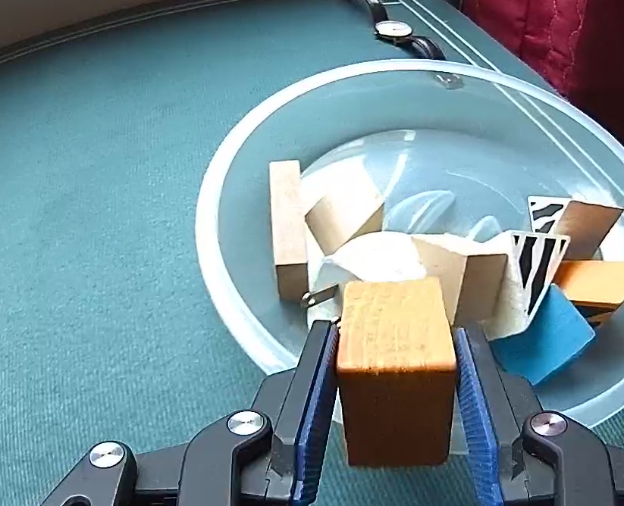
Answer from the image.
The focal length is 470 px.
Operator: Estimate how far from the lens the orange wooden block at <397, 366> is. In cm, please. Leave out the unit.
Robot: 10.3
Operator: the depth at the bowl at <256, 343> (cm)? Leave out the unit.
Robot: 15.4
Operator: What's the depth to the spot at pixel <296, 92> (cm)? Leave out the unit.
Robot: 24.1
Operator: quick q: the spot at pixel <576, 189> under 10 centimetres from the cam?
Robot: no
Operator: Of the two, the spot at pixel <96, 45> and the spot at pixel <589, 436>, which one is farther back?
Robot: spot at pixel <96, 45>
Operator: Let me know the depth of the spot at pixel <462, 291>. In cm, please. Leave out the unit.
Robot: 15.8
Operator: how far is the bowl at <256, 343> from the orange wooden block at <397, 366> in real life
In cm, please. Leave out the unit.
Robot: 6.4
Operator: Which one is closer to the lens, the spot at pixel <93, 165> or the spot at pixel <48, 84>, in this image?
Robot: spot at pixel <93, 165>
